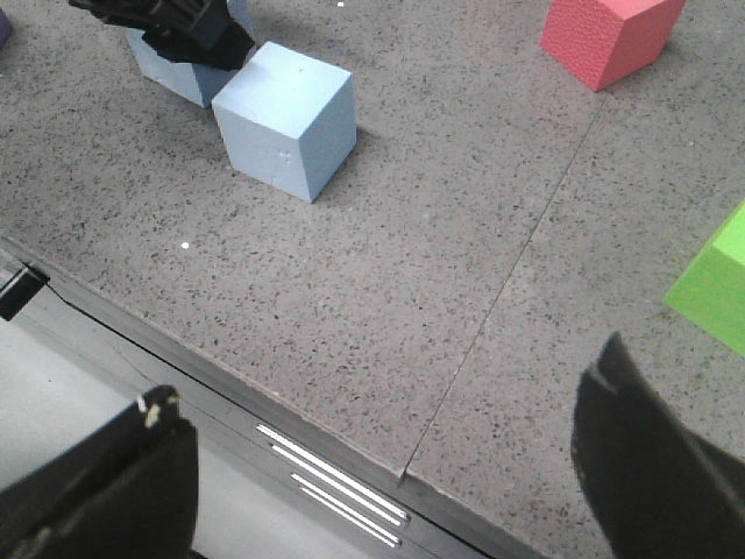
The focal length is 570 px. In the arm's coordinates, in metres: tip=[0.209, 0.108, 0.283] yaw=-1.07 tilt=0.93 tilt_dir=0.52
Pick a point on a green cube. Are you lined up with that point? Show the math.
Green cube: pixel (707, 294)
Going straight down, the gripper lands at: (393, 542)
Error right in the image ~ 0.162 m
Error up in the image ~ 0.109 m
Image right, in the arm's axes = (cos(yaw), sin(yaw)) = (cos(-1.07), sin(-1.07)) = (0.480, -0.877)
Image up, in the arm's axes = (-sin(yaw), cos(yaw)) = (0.877, 0.480)
Move = error right * image right + error up * image up = 0.162 * (0.480, -0.877) + 0.109 * (0.877, 0.480) = (0.173, -0.090) m
Goal = tip + move = (0.209, 0.108) + (0.173, -0.090) = (0.382, 0.018) m
Length of the move = sqrt(0.173**2 + (-0.090)**2) = 0.195 m
Lined up (within 0.02 m)? 0.195 >= 0.02, so no
